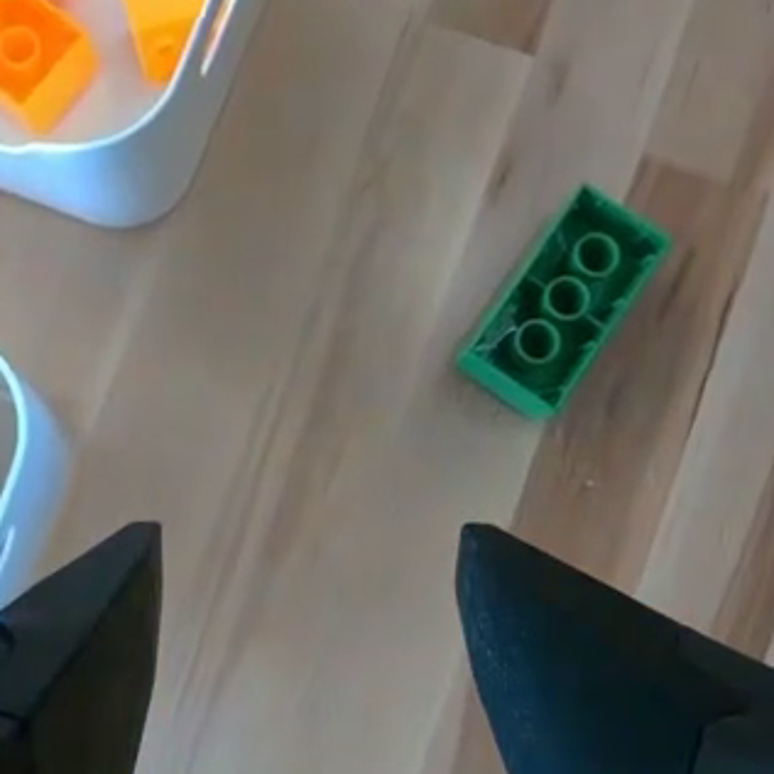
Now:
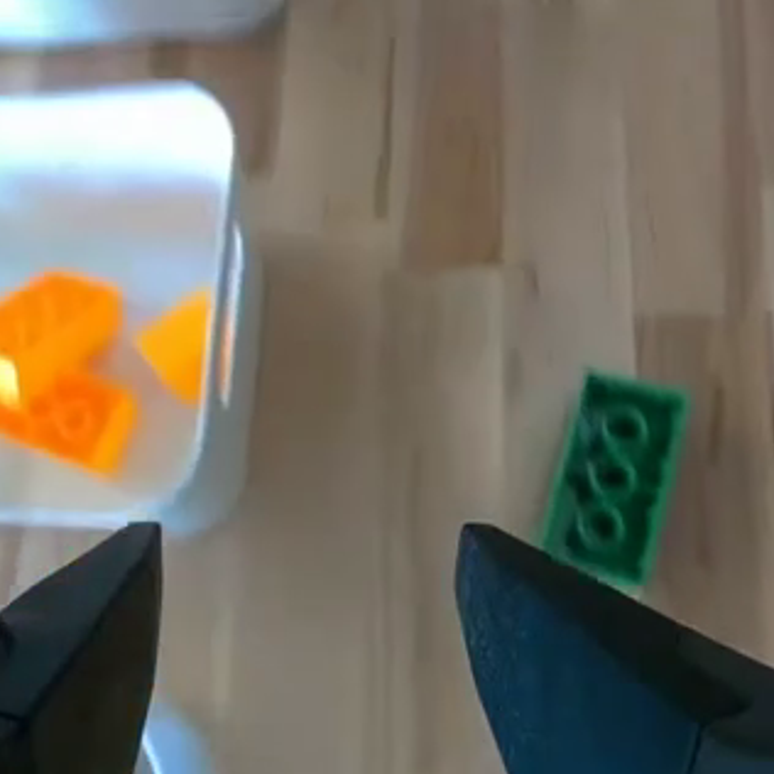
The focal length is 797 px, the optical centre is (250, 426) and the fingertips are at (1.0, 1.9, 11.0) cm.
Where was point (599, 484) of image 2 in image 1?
[550, 302]
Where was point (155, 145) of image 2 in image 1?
out of view
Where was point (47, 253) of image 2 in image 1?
out of view
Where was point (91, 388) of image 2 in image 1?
[47, 17]
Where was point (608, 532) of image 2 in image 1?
[541, 352]
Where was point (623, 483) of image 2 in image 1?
[573, 309]
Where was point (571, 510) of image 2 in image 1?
[514, 320]
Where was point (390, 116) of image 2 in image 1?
out of view
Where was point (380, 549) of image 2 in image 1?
[309, 305]
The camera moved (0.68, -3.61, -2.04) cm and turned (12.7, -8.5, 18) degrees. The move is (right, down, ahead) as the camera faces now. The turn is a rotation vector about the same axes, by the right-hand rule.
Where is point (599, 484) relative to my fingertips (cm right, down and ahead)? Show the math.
Same point in image 1: (550, 302)
Lens distortion: small
With the camera's turn undone = (550, 302) rotated by (-12.7, 8.5, -18) degrees = (654, 366)
Parallax in y = 366 - 484 = -118 px
Pixels from centre = 366 - 426 = -60 px
Depth = (focal length * move down - pixels from centre * move ahead) / parallax = (797 * (-3.61) - (-60) * (-2.04)) / (-118) = (-2877.17 - 122.4) / (-118) = -2999.57 / (-118) = 25.4 cm
Right of the camera = (x - centre x) * depth / focal length = (599 - 250) * 25.4 / 797 = 11.1 cm
Down from the camera = (y - centre y) * depth / focal length = (484 - 426) * 25.4 / 797 = 1.8 cm
Offset = (right, down, depth) - fingertips = (11.1, 1.8, 25.4) - (1.0, 1.9, 11.0) = (10.1, -0.1, 14.4) cm
Would closing now pinch that exact spot? no
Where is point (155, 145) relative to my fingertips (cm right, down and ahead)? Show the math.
Same point in image 1: out of view, so can't triangulate
Depth ~ 27.5 cm
Right of the camera = (x - centre x) * depth / focal length = (155 - 250) * 27.5 / 797 = -3.3 cm
Down from the camera = (y - centre y) * depth / focal length = (145 - 426) * 27.5 / 797 = -9.7 cm
Offset = (right, down, depth) - fingertips = (-3.3, -9.7, 27.5) - (1.0, 1.9, 11.0) = (-4.3, -11.6, 16.5) cm
Would closing now pinch that exact spot? no
